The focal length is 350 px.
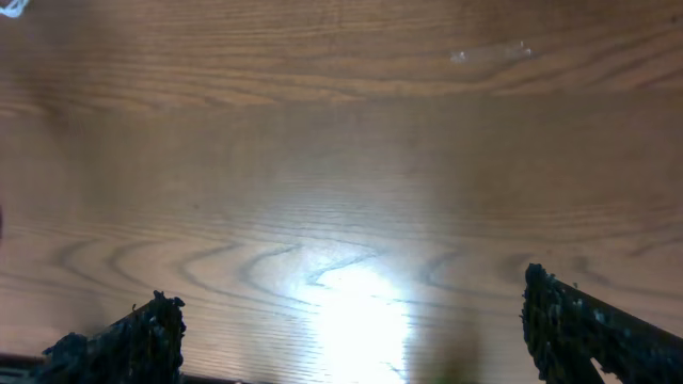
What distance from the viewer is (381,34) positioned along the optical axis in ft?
1.307

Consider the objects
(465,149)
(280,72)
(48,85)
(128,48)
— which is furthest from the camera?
(48,85)

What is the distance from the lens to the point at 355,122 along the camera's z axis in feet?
1.362

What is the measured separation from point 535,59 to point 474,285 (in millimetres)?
263

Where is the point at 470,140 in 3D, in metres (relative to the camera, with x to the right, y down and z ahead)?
(0.150, -0.057, 0.394)

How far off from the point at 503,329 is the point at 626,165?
22.6cm

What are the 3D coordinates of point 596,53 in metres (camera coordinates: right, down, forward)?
(0.271, -0.144, 0.361)

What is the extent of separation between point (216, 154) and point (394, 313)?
0.307 metres

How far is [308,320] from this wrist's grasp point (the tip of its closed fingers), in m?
0.389

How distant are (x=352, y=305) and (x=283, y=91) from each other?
28.4 centimetres

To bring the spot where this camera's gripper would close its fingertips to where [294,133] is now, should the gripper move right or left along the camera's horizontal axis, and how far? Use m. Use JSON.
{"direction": "left", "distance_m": 0.055}

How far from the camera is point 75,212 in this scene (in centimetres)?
50.6

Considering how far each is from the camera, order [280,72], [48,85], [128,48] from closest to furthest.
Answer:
1. [280,72]
2. [128,48]
3. [48,85]

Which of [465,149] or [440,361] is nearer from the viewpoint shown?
[465,149]

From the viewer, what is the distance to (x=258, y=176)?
0.446 metres

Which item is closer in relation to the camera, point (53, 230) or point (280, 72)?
point (280, 72)

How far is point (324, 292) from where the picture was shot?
44.8 cm

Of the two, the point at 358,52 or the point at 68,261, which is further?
the point at 68,261

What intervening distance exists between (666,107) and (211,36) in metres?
0.517

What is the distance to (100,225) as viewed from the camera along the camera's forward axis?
0.500m

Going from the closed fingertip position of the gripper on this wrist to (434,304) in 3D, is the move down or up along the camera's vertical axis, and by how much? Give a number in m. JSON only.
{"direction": "down", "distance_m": 0.105}

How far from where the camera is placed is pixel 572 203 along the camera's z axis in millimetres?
381

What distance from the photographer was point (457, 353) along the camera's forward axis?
1.393 ft

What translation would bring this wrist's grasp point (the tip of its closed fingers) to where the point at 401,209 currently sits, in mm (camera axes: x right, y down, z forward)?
(77, -12, 322)

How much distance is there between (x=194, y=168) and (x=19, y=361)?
0.456 metres

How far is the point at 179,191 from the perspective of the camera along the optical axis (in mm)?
470

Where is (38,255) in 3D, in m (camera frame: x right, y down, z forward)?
(-0.460, 0.100, 0.527)
